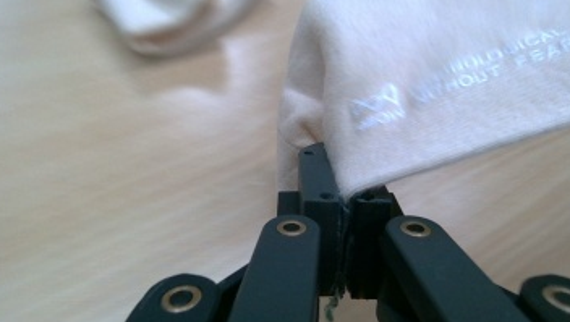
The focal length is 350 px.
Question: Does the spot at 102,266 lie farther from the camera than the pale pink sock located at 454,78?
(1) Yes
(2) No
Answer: 1

